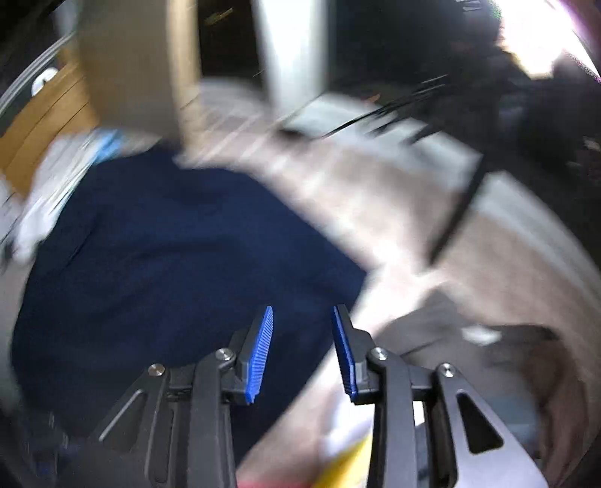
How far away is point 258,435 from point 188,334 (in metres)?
0.10

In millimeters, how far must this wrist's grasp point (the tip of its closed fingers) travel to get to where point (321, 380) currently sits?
74

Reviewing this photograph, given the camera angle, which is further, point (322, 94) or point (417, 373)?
point (322, 94)

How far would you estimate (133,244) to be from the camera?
0.654 feet

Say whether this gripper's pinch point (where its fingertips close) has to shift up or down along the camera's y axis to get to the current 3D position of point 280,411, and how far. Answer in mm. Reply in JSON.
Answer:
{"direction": "down", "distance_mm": 91}

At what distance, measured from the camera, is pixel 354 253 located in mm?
209

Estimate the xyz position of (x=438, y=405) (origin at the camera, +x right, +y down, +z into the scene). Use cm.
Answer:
(4.3, 4.8, 5.0)

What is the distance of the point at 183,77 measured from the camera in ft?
0.63

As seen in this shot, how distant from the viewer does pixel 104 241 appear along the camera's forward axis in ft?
0.65

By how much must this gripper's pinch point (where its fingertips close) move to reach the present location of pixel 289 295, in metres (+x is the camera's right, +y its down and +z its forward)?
(-0.010, 0.000, 0.060)

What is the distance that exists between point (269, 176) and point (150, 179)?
0.15 metres

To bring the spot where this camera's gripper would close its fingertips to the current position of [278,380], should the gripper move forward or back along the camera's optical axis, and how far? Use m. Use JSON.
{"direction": "forward", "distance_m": 0.031}

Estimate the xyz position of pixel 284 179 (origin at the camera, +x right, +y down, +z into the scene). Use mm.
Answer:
(-18, -80, 251)

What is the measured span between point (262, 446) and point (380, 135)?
37.8cm

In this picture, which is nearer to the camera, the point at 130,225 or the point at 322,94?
the point at 130,225

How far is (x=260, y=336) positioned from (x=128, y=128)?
0.46 meters

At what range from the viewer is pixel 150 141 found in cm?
30.3

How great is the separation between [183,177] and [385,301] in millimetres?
258

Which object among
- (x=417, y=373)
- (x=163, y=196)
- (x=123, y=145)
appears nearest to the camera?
(x=417, y=373)

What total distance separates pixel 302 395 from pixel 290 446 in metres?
0.05

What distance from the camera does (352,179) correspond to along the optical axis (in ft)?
0.81

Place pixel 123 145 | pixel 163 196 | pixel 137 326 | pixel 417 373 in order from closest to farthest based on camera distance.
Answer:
pixel 417 373 < pixel 137 326 < pixel 163 196 < pixel 123 145

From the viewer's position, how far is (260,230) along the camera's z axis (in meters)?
0.22

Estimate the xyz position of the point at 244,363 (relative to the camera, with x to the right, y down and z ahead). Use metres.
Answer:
(-0.019, 0.039, 0.072)

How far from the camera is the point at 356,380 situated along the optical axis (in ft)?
0.22

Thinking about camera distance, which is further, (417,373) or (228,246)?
(228,246)

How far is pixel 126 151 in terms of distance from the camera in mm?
315
